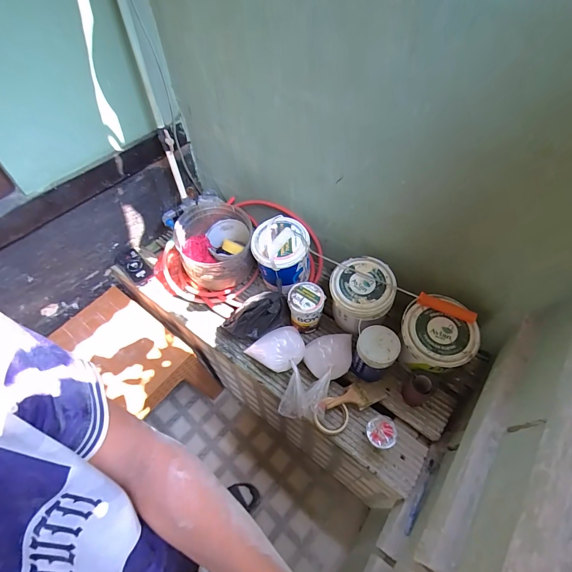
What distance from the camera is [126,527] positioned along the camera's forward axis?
1.020ft

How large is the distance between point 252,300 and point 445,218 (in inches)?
22.89

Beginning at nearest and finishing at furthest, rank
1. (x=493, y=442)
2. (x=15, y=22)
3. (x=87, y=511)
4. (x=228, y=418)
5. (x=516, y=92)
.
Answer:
1. (x=87, y=511)
2. (x=516, y=92)
3. (x=493, y=442)
4. (x=15, y=22)
5. (x=228, y=418)

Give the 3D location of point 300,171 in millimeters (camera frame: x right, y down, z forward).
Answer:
(50, -395, 1112)

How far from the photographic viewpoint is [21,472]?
224 mm

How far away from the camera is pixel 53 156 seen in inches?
36.35

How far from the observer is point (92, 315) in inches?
45.84

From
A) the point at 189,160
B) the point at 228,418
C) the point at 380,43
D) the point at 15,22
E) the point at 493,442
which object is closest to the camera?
the point at 493,442

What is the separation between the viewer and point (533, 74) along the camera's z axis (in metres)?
0.532

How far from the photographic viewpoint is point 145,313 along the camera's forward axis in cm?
119.4

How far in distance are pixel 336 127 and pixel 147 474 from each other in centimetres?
100.1

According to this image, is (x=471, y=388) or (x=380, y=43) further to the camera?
(x=471, y=388)

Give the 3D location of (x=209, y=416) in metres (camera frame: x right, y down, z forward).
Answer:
(-0.340, 0.583, 1.443)

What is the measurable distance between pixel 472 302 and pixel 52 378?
0.935m

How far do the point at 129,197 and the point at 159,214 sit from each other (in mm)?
133

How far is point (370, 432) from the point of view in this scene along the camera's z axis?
2.658 ft

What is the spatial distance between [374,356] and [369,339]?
5.0 cm

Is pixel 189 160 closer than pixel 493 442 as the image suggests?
No

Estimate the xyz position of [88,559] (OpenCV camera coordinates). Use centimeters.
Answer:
(-16.8, 23.3, 27.5)

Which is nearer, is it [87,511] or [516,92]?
[87,511]

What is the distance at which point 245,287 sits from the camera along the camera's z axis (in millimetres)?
1161

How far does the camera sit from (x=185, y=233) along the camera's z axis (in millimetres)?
1071

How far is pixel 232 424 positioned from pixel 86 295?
790 millimetres
